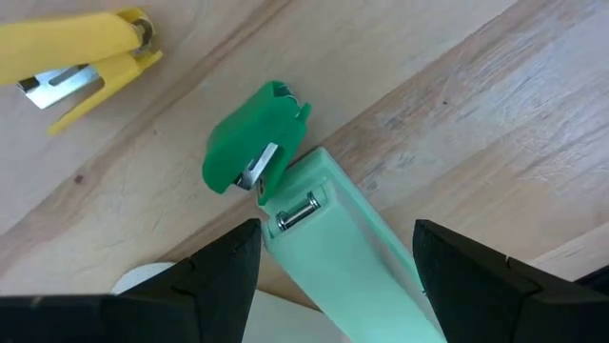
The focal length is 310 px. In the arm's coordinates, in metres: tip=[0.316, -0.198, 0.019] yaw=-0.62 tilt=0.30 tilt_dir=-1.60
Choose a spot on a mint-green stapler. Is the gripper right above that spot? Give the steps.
Mint-green stapler: at (343, 257)
Spot straight below the gripper: (335, 228)
Offset right in the picture ≈ -0.002 m
Offset up in the picture ≈ 0.003 m
Picture right, in the arm's axes = (cos(yaw), sin(yaw)) = (cos(-0.62), sin(-0.62)) = (0.814, -0.581)
Picture up, in the arm's axes = (-sin(yaw), cos(yaw)) = (0.581, 0.814)
Move = offset right × picture right + offset up × picture up = -0.002 × (0.814, -0.581) + 0.003 × (0.581, 0.814) = (0.000, 0.004) m
Target = tip + move = (0.316, -0.198) + (0.000, 0.004) = (0.316, -0.194) m
Distance to move = √(0.000² + 0.004²) = 0.004 m
Lined up (within 0.02 m)? 0.004 < 0.02, so yes
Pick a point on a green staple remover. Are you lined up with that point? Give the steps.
Green staple remover: at (249, 153)
Spot straight below the gripper: (335, 228)
Offset right in the picture ≈ -0.027 m
Offset up in the picture ≈ 0.030 m
Picture right, in the arm's axes = (cos(yaw), sin(yaw)) = (cos(-0.62), sin(-0.62)) = (0.814, -0.581)
Picture up, in the arm's axes = (-sin(yaw), cos(yaw)) = (0.581, 0.814)
Move = offset right × picture right + offset up × picture up = -0.027 × (0.814, -0.581) + 0.030 × (0.581, 0.814) = (-0.005, 0.040) m
Target = tip + move = (0.316, -0.198) + (-0.005, 0.040) = (0.311, -0.158) m
Distance to move = √((-0.005)² + 0.040²) = 0.040 m
Lined up (within 0.02 m)? 0.040 ≥ 0.02, so no
